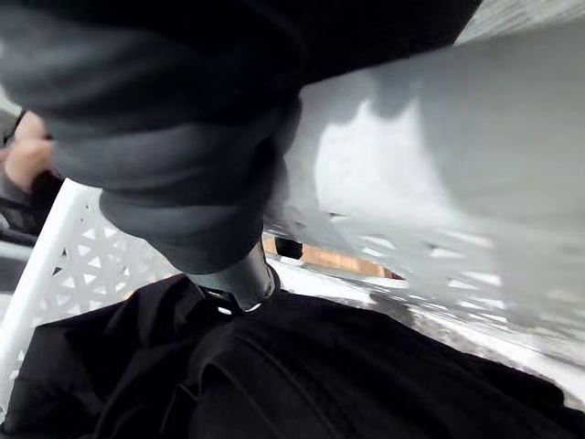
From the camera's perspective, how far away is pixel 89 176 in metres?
0.058

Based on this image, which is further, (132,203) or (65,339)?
(65,339)

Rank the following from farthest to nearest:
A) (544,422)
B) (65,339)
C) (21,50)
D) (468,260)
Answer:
(65,339) > (544,422) > (468,260) > (21,50)

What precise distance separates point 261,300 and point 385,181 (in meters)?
0.081

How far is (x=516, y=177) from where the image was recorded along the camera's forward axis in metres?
0.040

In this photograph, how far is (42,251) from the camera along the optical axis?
149mm

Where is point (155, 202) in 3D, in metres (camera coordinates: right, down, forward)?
(-0.029, -0.006, 0.061)

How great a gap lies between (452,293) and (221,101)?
91mm

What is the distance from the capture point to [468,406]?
8.7 centimetres

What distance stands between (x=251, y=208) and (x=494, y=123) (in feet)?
0.159

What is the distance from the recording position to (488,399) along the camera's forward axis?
3.61 inches

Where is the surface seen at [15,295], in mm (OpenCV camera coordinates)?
(-145, 36, 145)

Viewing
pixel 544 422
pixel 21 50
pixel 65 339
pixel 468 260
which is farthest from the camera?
pixel 65 339

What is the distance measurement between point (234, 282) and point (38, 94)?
0.222 feet

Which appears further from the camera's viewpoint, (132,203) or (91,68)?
(132,203)

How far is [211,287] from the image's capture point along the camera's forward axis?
96 mm

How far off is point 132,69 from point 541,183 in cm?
6.0

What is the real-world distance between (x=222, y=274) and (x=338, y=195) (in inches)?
1.82

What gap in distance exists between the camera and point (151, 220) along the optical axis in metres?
0.064

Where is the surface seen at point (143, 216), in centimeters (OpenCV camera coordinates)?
(-3.3, -0.3, 6.4)

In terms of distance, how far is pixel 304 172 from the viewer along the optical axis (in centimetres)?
6.2

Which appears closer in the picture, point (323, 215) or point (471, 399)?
point (323, 215)

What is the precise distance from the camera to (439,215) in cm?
4.9
